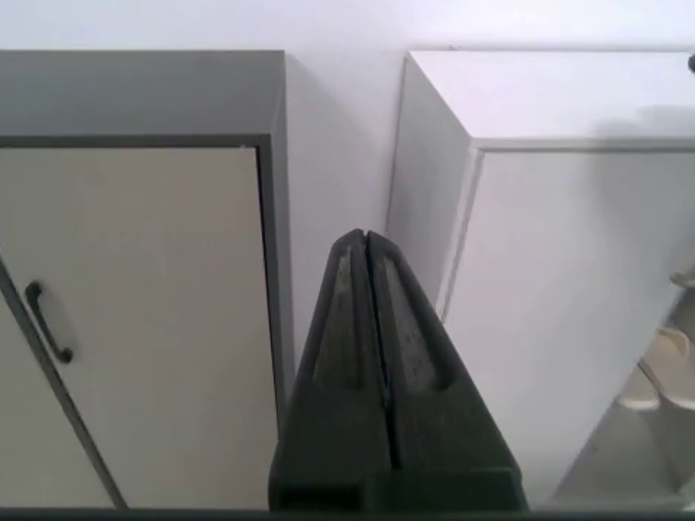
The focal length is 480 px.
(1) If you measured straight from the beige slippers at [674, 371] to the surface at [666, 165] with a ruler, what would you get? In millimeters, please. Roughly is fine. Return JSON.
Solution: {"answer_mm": 454}
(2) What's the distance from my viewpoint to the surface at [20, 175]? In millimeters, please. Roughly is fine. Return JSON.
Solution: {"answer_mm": 362}
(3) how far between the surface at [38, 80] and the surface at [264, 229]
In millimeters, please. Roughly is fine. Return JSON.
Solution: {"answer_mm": 282}
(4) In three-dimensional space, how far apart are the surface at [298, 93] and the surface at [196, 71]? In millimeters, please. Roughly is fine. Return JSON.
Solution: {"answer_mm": 160}
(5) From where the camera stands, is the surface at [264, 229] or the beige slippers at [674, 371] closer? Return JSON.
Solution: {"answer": "surface at [264, 229]"}
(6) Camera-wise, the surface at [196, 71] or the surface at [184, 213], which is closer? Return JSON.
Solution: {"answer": "surface at [184, 213]"}
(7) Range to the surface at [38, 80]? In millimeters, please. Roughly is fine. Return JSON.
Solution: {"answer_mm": 456}
